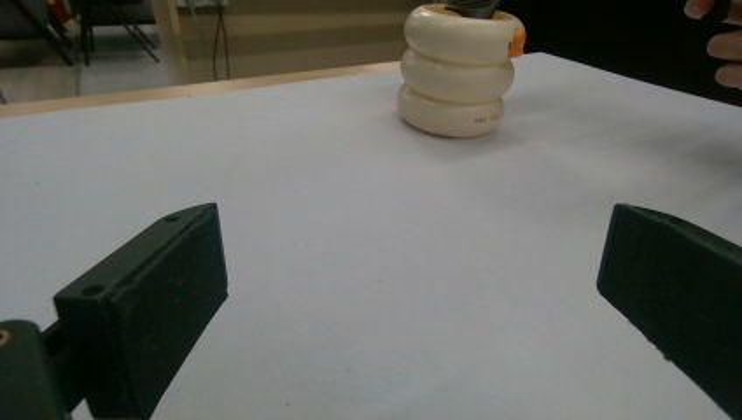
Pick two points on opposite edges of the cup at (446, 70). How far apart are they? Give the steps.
Physical size ~ 9.7 cm
Opposite edges: (401, 64), (512, 80)
Size in pixels = sqrt((512 - 401)**2 + (80 - 64)**2) = 112 px
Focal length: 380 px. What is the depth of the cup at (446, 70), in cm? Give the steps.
Distance from the camera = focal length * physical size / size in pixels = 380 * 9.7 / 112 = 32.9 cm
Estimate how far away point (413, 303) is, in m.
0.188
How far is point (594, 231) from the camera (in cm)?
24.7
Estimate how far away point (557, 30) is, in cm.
96.9
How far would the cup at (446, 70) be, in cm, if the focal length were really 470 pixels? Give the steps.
Distance from the camera = focal length * physical size / size in pixels = 470 * 9.7 / 112 = 40.7 cm
